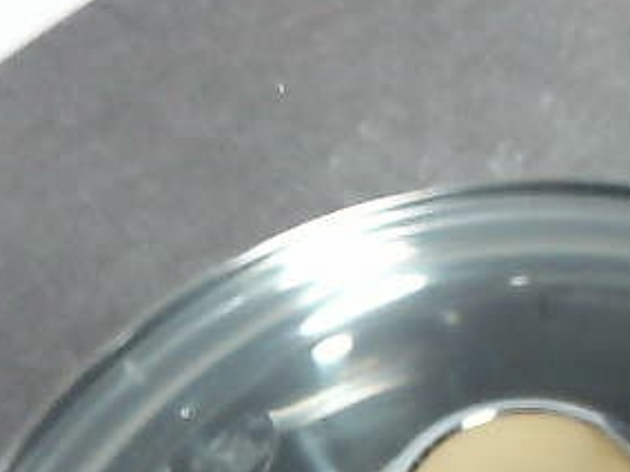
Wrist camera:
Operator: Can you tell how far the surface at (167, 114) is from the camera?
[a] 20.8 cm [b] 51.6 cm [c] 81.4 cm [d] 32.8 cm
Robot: b
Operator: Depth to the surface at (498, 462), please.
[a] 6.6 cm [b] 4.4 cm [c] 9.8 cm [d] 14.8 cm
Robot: d
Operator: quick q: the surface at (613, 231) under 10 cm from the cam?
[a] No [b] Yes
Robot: a
